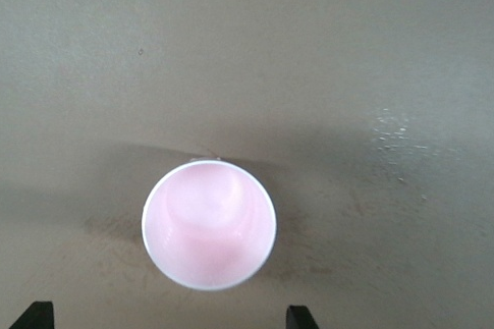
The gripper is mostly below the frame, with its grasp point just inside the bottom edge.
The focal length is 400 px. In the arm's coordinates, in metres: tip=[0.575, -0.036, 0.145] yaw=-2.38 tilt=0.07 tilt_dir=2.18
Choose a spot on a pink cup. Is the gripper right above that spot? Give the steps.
Pink cup: at (210, 224)
Going straight down, the gripper lands at: (184, 227)
Offset right in the picture ≈ 0.020 m
Offset up in the picture ≈ 0.002 m
Picture right, in the arm's axes = (cos(yaw), sin(yaw)) = (cos(-2.38), sin(-2.38)) = (-0.724, -0.690)
Picture up, in the arm's axes = (-sin(yaw), cos(yaw)) = (0.690, -0.724)
Move = offset right × picture right + offset up × picture up = 0.020 × (-0.724, -0.690) + 0.002 × (0.690, -0.724) = (-0.013, -0.015) m
Goal = tip + move = (0.575, -0.036) + (-0.013, -0.015) = (0.562, -0.051) m
Length of the move = √((-0.013)² + (-0.015)²) = 0.01985 m
Lined up (within 0.02 m)? 0.01985 < 0.02, so yes
